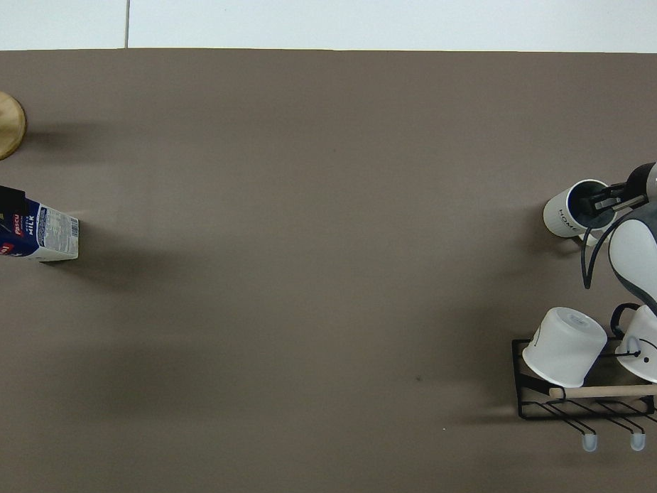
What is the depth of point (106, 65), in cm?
89.3
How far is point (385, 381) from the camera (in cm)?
83.6
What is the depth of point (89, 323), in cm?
83.9
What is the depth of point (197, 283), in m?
0.849
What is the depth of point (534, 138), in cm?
88.1
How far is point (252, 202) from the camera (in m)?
0.870
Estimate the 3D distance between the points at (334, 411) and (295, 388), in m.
0.077
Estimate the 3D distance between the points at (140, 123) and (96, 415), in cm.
51.6
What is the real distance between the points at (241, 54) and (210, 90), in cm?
8.8
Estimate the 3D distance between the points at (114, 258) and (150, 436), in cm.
30.9
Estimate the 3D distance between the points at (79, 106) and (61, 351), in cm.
43.8
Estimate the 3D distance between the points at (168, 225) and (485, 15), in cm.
70.3
